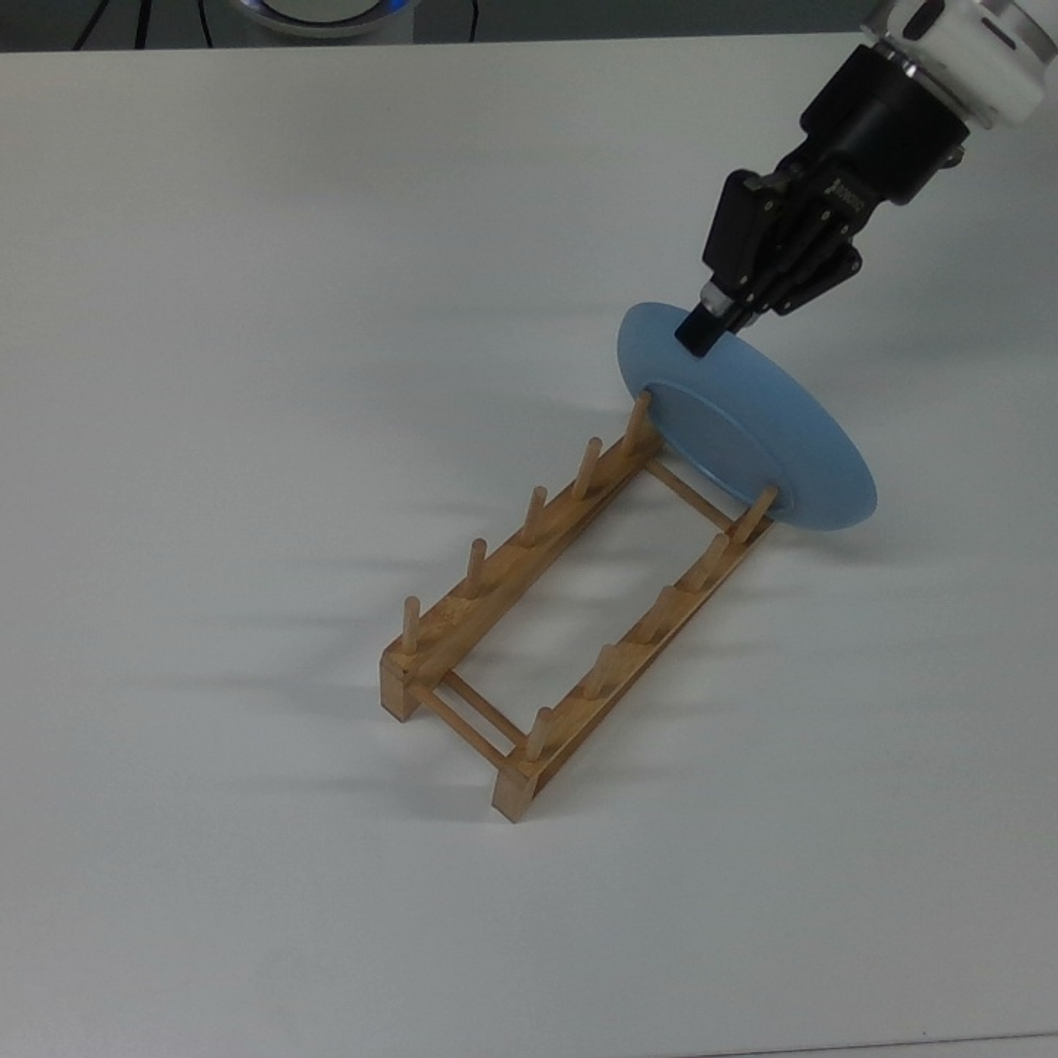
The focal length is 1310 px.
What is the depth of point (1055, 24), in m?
0.643
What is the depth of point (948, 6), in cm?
60.5
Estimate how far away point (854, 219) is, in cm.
72.7
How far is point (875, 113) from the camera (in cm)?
66.6
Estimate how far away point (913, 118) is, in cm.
66.2
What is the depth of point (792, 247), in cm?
70.5
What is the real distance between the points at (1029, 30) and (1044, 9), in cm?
1.1
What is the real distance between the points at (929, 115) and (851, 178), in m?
0.051
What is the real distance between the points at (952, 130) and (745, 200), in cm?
11.0
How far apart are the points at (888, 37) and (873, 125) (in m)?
0.048
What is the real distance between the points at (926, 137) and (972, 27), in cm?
7.4
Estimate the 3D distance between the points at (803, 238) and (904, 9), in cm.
12.1
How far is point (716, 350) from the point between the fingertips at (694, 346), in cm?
1.3
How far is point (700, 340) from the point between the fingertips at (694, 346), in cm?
1.4
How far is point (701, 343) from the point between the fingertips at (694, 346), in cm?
1.4
